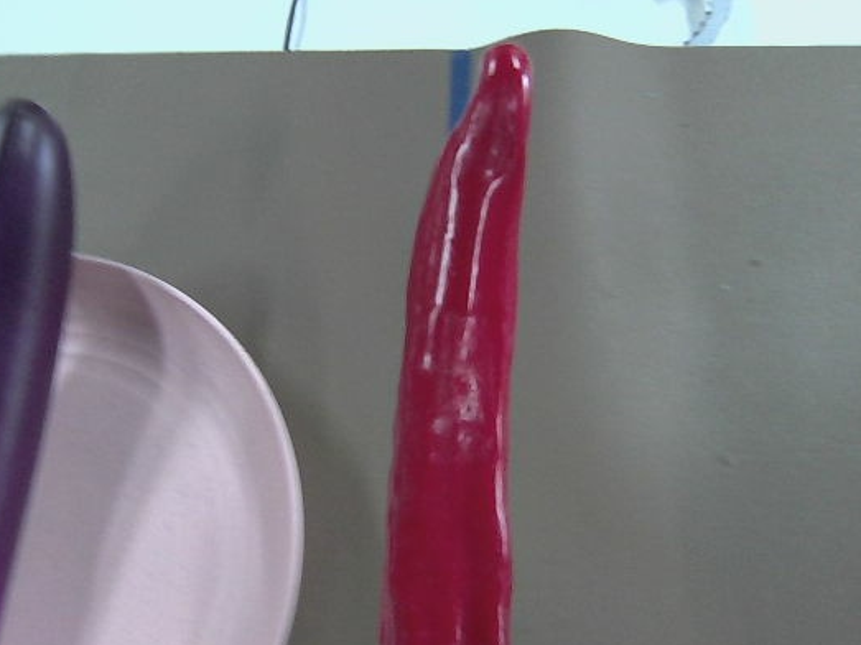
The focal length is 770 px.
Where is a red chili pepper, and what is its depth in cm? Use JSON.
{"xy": [450, 573], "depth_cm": 15.2}
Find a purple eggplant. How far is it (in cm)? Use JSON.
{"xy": [13, 234], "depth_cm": 26.8}
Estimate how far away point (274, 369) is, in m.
0.31
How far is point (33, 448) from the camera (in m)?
0.28
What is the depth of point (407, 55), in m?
0.37
